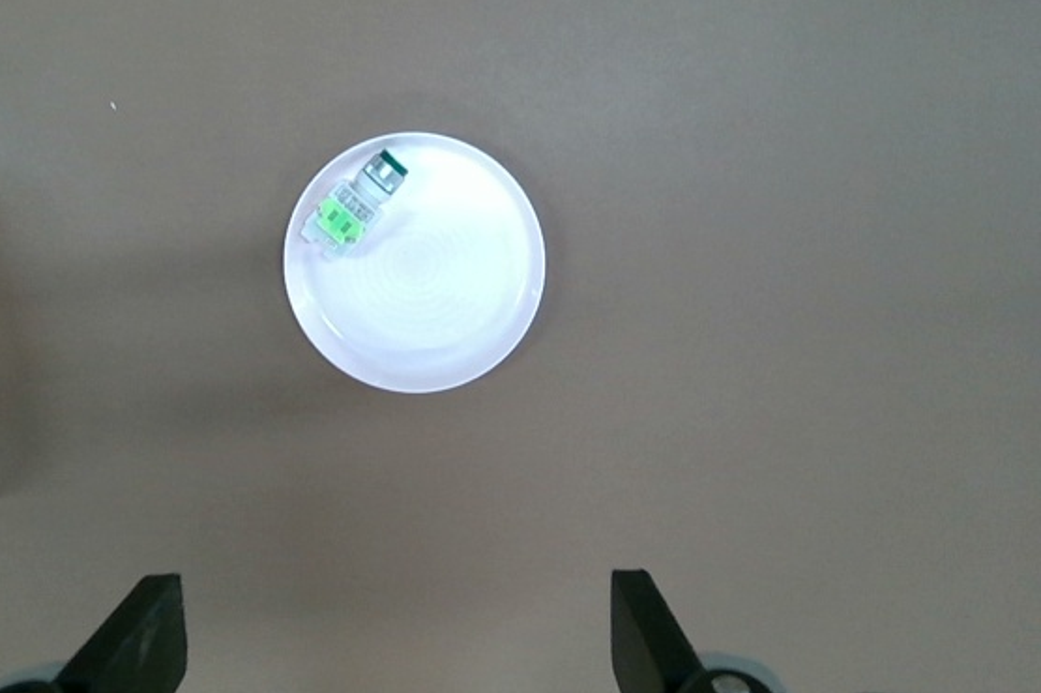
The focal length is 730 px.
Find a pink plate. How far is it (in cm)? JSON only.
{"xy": [416, 261], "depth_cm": 52.2}
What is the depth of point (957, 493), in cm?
55.5
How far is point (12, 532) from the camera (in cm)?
57.7
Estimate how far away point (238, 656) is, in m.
0.597
